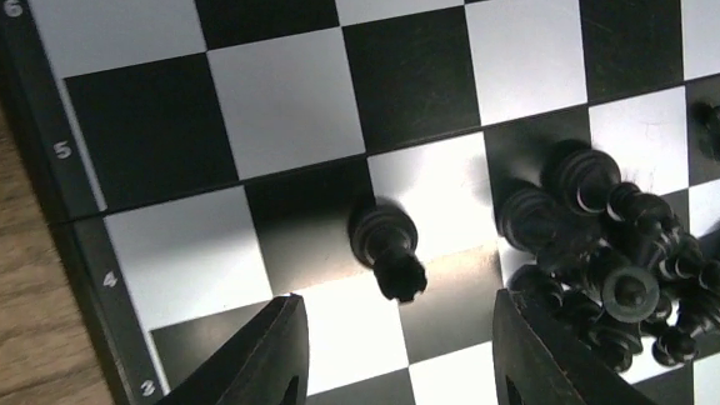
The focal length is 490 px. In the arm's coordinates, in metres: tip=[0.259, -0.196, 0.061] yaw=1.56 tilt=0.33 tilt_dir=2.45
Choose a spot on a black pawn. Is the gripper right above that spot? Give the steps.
Black pawn: at (384, 236)
Where the gripper would land: (392, 298)
Offset right in the image ≈ 0.002 m
Offset up in the image ≈ 0.007 m
Image right, in the arm's axes = (cos(yaw), sin(yaw)) = (cos(1.56), sin(1.56)) = (0.011, 1.000)
Image up, in the arm's axes = (-sin(yaw), cos(yaw)) = (-1.000, 0.011)
Move = offset right × image right + offset up × image up = 0.002 × (0.011, 1.000) + 0.007 × (-1.000, 0.011) = (-0.007, 0.002) m
Target = tip + move = (0.259, -0.196) + (-0.007, 0.002) = (0.252, -0.194) m
Length of the move = √((-0.007)² + 0.002²) = 0.007 m
Lined up (within 0.02 m)? 0.007 < 0.02, so yes
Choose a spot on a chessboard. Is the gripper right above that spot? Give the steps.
Chessboard: at (264, 36)
Where the gripper would land: (392, 298)
Offset right in the image ≈ -0.025 m
Offset up in the image ≈ 0.055 m
Image right, in the arm's axes = (cos(yaw), sin(yaw)) = (cos(1.56), sin(1.56)) = (0.011, 1.000)
Image up, in the arm's axes = (-sin(yaw), cos(yaw)) = (-1.000, 0.011)
Move = offset right × image right + offset up × image up = -0.025 × (0.011, 1.000) + 0.055 × (-1.000, 0.011) = (-0.055, -0.024) m
Target = tip + move = (0.259, -0.196) + (-0.055, -0.024) = (0.204, -0.220) m
Length of the move = √((-0.055)² + (-0.024)²) = 0.060 m
Lined up (within 0.02 m)? 0.060 ≥ 0.02, so no
